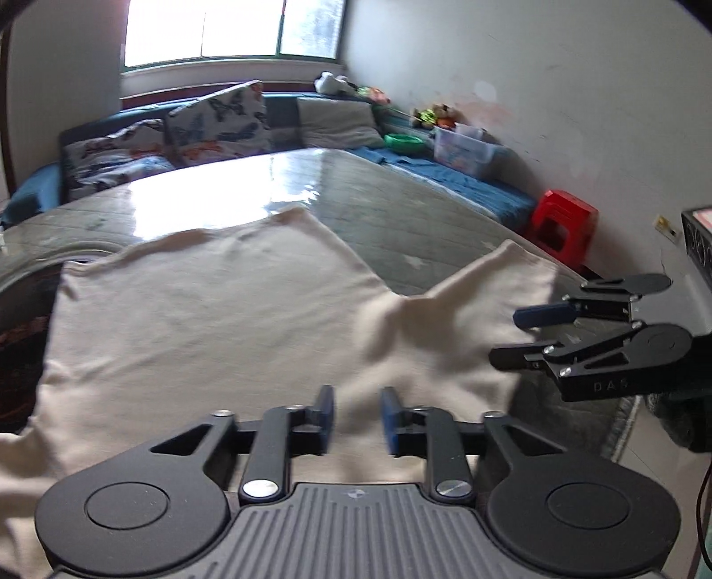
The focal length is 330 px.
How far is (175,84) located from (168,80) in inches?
2.61

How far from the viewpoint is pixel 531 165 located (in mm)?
1675

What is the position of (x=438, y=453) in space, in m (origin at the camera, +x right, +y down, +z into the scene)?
(0.021, 0.035, 0.077)

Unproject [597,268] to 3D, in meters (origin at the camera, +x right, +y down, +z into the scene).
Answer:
(1.443, -0.281, 1.569)

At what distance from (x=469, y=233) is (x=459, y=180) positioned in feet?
4.94

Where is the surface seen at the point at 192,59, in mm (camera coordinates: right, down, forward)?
(-1309, -2038, 1759)

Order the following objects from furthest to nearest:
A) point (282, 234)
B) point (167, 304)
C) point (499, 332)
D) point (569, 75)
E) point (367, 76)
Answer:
point (367, 76), point (569, 75), point (282, 234), point (499, 332), point (167, 304)

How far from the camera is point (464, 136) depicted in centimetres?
171.6

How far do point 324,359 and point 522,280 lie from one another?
0.24 metres

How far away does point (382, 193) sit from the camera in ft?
1.53

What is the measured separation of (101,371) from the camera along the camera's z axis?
0.16m

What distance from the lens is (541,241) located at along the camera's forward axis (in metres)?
1.55

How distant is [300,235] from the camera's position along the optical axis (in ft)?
1.06

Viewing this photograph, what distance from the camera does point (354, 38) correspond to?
2.24 meters

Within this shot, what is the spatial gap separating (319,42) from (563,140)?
92.30 inches

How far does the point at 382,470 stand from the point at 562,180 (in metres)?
2.05

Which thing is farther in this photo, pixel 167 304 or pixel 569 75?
pixel 569 75

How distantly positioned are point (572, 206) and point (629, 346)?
1582 mm

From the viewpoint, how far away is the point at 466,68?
1.70m

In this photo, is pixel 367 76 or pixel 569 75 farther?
pixel 367 76

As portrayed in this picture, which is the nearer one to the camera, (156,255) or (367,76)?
(156,255)

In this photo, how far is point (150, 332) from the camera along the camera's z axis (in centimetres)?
19.7

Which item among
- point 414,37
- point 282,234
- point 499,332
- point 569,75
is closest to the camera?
point 499,332
